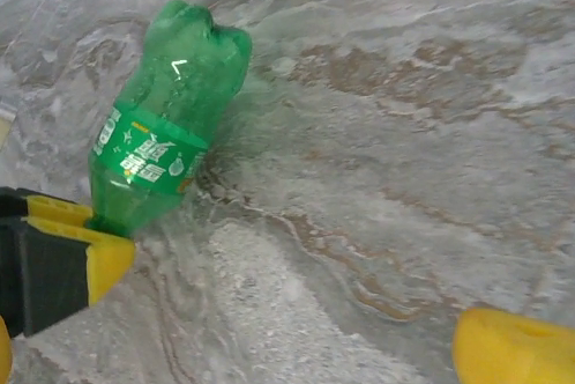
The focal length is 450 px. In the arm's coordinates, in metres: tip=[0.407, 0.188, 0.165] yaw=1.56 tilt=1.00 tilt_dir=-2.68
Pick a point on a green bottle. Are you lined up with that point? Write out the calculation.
Green bottle: pixel (155, 137)
Where the gripper would land if lowered vertically: (416, 342)
Offset right in the picture ~ -0.098 m
Offset up in the picture ~ 0.103 m
Picture right, in the arm's axes = (cos(yaw), sin(yaw)) = (cos(1.56), sin(1.56)) = (0.011, 1.000)
Picture up, in the arm's axes = (-sin(yaw), cos(yaw)) = (-1.000, 0.011)
Move = offset right * picture right + offset up * picture up = -0.098 * (0.011, 1.000) + 0.103 * (-1.000, 0.011) = (-0.104, -0.097) m
New position = tip + move = (0.407, 0.188) + (-0.104, -0.097) = (0.303, 0.091) m
Distance to move = sqrt((-0.104)**2 + (-0.097)**2) = 0.142 m
Lined up (within 0.02 m)? 0.142 >= 0.02, so no
